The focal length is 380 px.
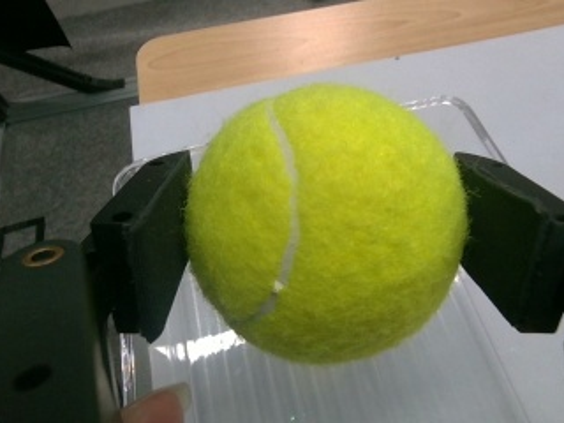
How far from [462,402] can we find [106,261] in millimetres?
174

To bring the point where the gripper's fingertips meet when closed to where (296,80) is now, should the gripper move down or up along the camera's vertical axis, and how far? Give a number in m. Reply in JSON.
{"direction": "up", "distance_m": 0.094}

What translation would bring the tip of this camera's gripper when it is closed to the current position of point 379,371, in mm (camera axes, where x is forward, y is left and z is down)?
(77, -39, 83)

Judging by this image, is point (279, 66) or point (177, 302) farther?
point (279, 66)

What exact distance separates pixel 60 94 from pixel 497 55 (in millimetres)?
1287

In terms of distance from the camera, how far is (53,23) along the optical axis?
0.961 m

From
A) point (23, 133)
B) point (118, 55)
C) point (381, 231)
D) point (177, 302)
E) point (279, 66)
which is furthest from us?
point (118, 55)

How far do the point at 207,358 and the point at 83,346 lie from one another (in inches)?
5.79

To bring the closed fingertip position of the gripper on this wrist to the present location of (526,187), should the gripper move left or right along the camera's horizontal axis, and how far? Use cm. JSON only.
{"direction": "right", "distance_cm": 4.7}

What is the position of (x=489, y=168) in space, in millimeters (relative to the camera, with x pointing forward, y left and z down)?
(96, -53, -11)

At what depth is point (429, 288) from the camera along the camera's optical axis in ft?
0.275

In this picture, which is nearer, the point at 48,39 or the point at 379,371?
the point at 379,371

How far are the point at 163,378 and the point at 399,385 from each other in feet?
0.377

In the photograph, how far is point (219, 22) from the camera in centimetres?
138.7

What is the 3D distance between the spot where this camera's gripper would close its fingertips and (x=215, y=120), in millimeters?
181

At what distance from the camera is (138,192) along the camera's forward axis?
8.8cm

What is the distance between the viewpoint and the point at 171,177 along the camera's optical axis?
0.313 feet

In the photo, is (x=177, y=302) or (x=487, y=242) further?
(x=177, y=302)

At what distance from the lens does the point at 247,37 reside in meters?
0.343

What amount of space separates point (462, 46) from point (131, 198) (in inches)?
11.91

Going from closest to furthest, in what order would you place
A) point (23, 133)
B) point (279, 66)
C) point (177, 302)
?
1. point (177, 302)
2. point (279, 66)
3. point (23, 133)

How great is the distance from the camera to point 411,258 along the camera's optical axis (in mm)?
80

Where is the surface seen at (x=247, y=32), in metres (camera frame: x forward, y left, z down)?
(0.347, 0.031, -0.162)

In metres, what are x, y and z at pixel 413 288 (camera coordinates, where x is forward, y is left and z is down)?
(0.081, -0.028, 0.017)

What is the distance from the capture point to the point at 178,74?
32.5cm

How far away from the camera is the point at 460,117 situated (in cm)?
26.1
